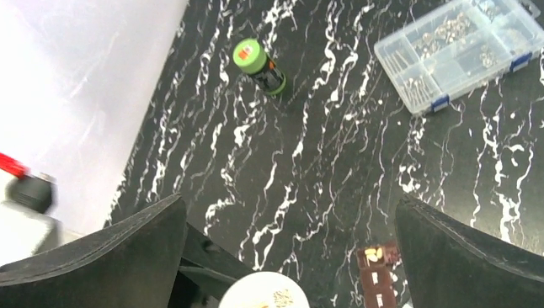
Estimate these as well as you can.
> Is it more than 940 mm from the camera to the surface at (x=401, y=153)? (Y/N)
N
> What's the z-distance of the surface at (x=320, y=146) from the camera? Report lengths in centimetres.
approximately 60.6 cm
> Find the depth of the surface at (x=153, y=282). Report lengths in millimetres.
approximately 116 mm
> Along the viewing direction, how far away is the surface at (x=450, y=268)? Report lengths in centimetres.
approximately 9.3 cm
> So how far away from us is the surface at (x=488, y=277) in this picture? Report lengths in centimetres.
approximately 7.5 cm
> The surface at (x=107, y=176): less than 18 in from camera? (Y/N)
N
